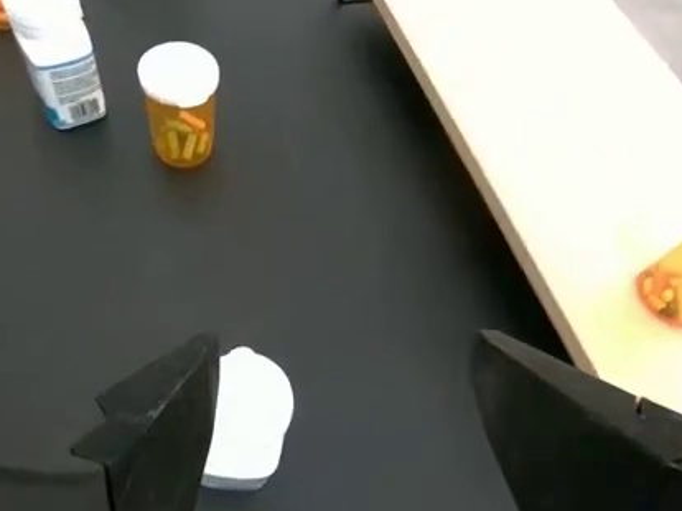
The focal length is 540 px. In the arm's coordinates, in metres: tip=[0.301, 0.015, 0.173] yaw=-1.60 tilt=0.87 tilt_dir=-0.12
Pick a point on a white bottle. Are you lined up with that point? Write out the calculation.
White bottle: at (246, 419)
Where the gripper would land, going straight down: (275, 472)
Error right in the picture ~ -0.017 m
Error up in the picture ~ 0.008 m
Picture right, in the arm's axes = (cos(yaw), sin(yaw)) = (cos(-1.60), sin(-1.60)) = (-0.029, -1.000)
Picture up, in the arm's axes = (-sin(yaw), cos(yaw)) = (1.000, -0.029)
Move = error right * picture right + error up * picture up = -0.017 * (-0.029, -1.000) + 0.008 * (1.000, -0.029) = (0.008, 0.017) m
Target = tip + move = (0.301, 0.015) + (0.008, 0.017) = (0.309, 0.032) m
Distance to move = sqrt(0.008**2 + 0.017**2) = 0.019 m
Lined up (within 0.02 m)? 0.019 < 0.02, so yes
